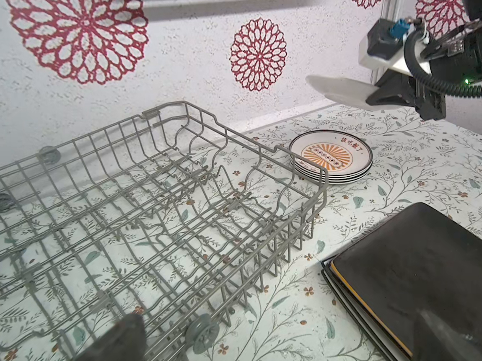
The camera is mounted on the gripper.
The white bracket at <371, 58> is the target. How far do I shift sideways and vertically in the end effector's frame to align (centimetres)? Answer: right by 11cm, up by 5cm
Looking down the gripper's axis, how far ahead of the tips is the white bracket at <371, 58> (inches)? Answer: 11in
